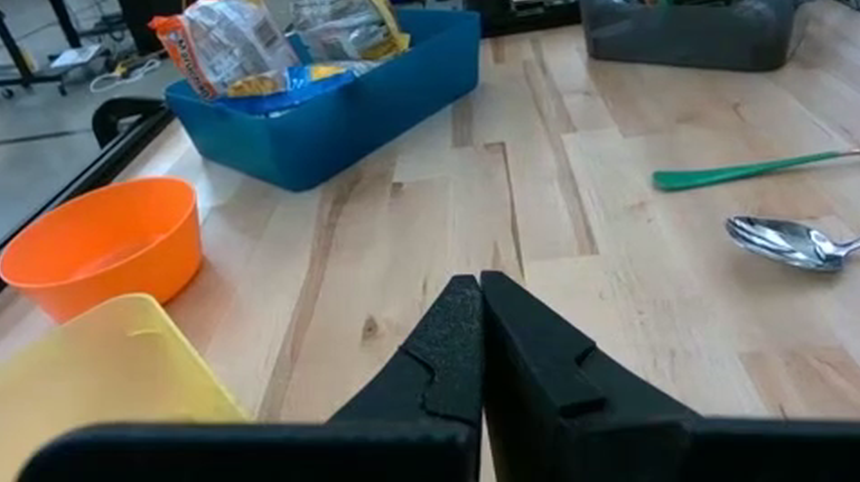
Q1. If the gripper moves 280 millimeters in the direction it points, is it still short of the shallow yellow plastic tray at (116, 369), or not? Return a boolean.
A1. False

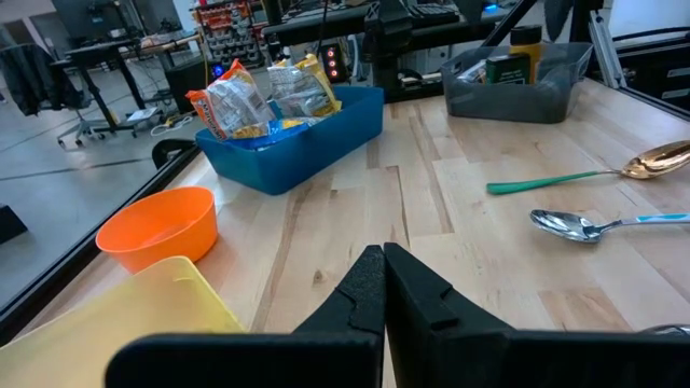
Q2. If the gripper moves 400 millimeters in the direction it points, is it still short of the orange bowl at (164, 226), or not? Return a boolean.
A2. False

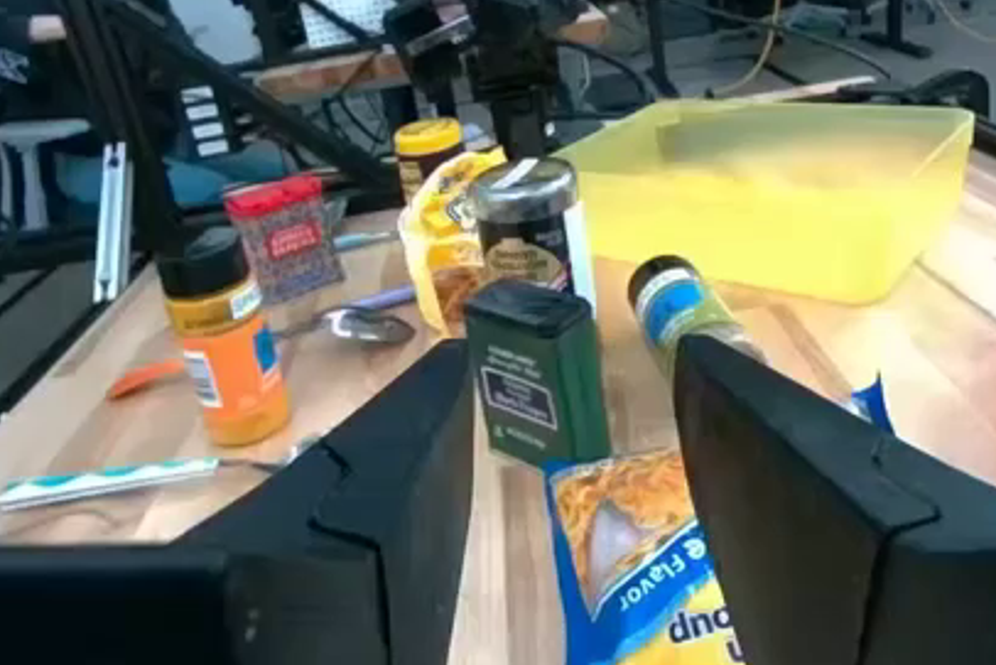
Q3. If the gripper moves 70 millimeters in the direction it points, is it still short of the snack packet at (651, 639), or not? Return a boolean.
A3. True

